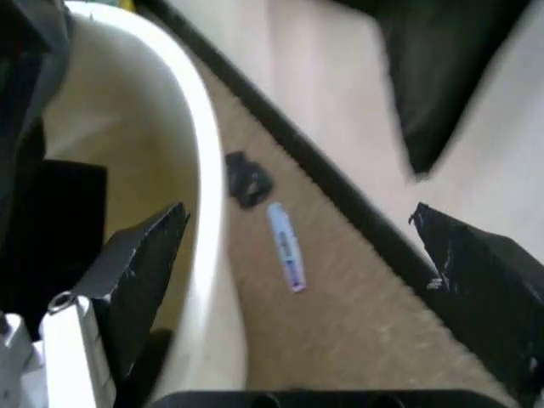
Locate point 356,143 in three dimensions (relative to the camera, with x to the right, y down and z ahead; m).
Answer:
(0.104, -0.055, 0.326)

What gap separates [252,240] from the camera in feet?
1.350

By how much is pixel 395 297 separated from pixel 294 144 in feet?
0.715

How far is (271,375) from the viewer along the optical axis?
33.9 cm

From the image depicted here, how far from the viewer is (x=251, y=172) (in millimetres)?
454

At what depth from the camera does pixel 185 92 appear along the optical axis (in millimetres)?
133

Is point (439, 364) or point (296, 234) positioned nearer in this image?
point (439, 364)

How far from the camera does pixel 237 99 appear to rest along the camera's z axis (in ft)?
1.685

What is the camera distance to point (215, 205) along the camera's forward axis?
4.18 inches

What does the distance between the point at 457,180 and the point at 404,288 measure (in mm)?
150

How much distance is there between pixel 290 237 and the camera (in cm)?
40.6

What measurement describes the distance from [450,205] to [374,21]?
145mm

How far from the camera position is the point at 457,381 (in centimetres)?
31.0

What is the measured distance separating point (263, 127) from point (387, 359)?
12.75 inches

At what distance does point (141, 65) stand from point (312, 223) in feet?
0.979

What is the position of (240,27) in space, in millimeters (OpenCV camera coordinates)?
(-42, -197, 406)

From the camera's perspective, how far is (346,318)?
1.152 feet

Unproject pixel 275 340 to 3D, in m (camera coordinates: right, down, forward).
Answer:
(0.009, 0.131, 0.355)

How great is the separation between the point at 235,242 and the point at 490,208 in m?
0.303

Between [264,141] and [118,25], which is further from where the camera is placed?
[264,141]

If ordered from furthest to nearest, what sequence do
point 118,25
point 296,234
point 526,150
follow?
1. point 296,234
2. point 526,150
3. point 118,25

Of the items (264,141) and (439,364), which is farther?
(264,141)

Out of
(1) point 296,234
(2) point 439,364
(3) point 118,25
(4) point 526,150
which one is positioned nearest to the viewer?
(3) point 118,25
